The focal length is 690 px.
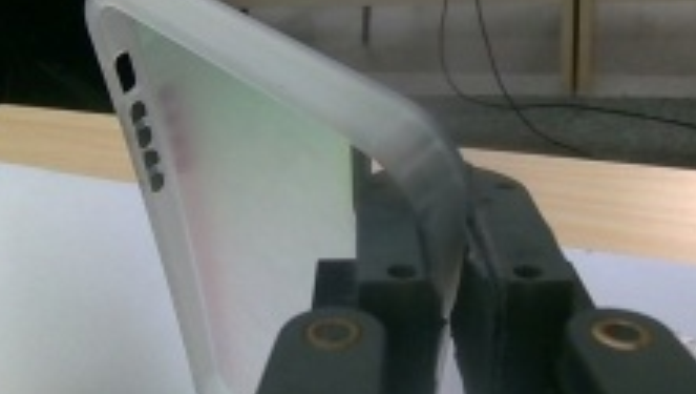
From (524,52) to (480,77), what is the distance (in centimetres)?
13.0

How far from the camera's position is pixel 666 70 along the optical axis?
1637mm

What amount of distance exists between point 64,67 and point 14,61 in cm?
10.6

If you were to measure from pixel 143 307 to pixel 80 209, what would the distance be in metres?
0.122

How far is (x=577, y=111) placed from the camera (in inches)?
62.27

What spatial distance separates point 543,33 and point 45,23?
3.756 ft

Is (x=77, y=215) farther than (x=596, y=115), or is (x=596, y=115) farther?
(x=596, y=115)

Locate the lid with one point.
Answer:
[259, 184]

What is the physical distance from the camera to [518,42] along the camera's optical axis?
1.731m

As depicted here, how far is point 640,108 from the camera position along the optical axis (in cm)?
154.6

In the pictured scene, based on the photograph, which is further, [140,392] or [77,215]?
[77,215]

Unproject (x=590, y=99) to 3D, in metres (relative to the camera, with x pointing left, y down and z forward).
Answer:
(-0.581, -0.234, 1.610)

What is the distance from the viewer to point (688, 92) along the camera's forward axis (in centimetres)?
156.6

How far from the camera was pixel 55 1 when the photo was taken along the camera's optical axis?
54.31 inches

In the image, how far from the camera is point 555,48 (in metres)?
1.689

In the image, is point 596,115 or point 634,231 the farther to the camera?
point 596,115

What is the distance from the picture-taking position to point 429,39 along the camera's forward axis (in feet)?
6.346

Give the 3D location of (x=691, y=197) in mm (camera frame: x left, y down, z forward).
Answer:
(-215, 0, 419)
